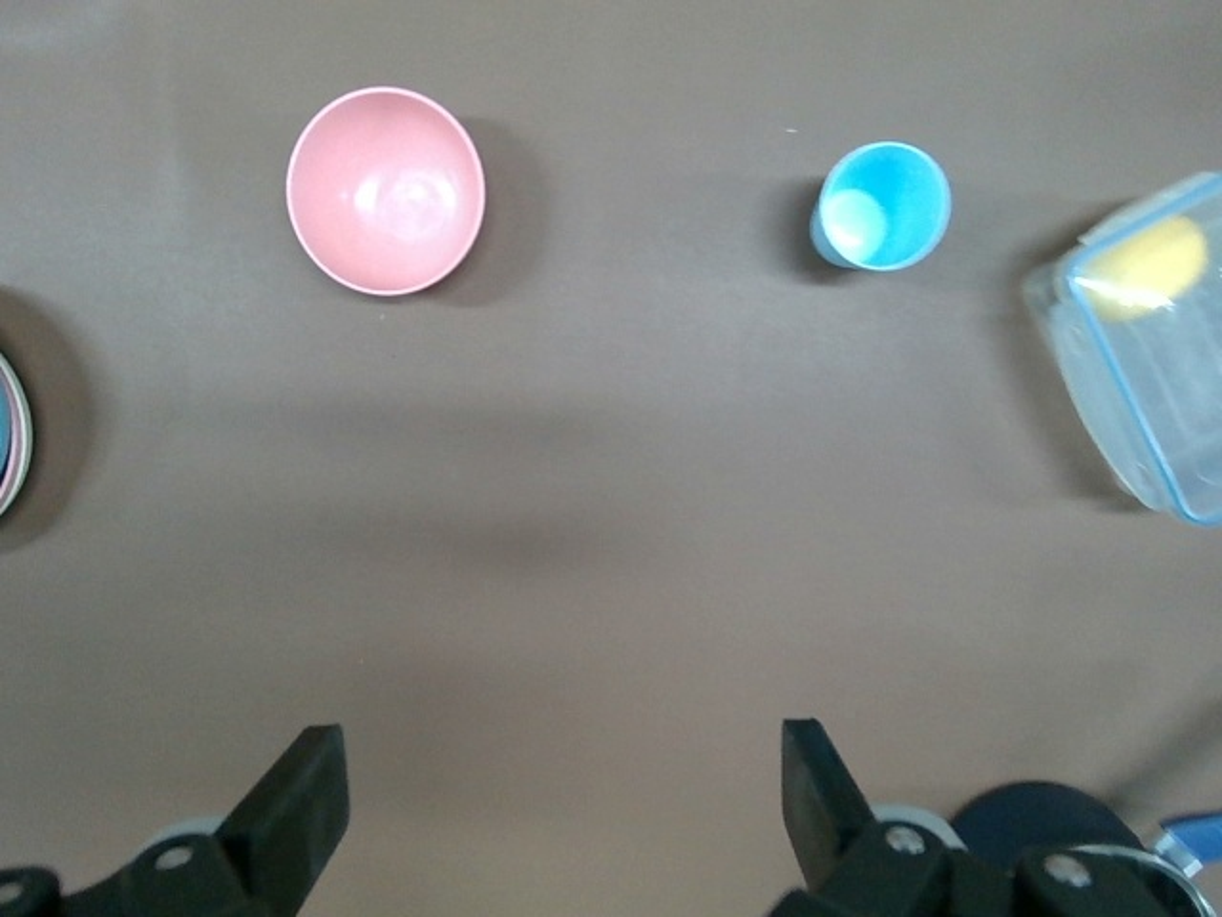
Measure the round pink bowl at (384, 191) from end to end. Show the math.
Actual size: about 13.5 cm
Opposite edges: (385, 88), (385, 295)
Apparent size = 295 - 88 = 207 px
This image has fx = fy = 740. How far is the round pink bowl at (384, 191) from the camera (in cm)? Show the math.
Distance from the camera = focal length * actual size / apparent size = 740 * 13.5 / 207 = 48.3 cm
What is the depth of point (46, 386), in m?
0.576
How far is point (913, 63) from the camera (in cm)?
51.1
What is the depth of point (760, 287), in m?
0.540
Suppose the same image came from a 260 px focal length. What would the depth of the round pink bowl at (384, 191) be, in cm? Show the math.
Distance from the camera = focal length * actual size / apparent size = 260 * 13.5 / 207 = 17.0 cm
